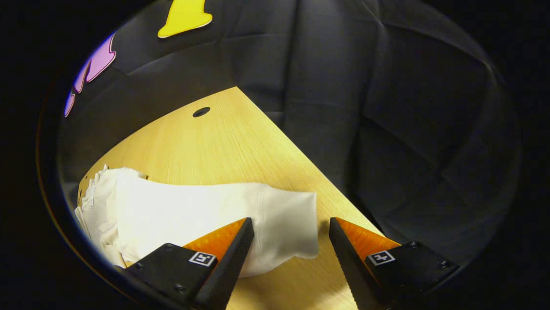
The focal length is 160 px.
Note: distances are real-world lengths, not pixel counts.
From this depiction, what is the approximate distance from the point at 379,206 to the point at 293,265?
590mm

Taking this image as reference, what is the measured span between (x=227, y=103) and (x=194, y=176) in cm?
25.5

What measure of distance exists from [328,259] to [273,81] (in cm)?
57.8

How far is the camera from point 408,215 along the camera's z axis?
0.37 metres

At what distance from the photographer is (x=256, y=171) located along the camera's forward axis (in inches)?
7.79

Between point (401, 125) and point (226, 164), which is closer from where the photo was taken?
point (226, 164)

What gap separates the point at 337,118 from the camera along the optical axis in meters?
0.48

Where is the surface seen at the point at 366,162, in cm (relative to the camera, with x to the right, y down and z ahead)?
(33.3, 3.3, 49.7)

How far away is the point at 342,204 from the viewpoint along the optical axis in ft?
0.48

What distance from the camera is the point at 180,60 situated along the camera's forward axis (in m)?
0.33

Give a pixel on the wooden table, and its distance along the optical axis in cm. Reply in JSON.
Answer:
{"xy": [230, 133], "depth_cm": 27.0}

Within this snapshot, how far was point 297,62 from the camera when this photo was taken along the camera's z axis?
400mm

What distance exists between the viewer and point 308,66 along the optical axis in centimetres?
39.3

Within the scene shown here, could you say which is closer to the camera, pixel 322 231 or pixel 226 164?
pixel 322 231

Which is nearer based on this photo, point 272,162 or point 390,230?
point 272,162

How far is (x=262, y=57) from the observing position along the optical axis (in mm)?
441

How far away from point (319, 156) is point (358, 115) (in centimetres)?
25.3

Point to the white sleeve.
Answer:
[211,212]

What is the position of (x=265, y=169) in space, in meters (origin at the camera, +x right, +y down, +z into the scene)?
(-0.012, 0.021, 0.198)
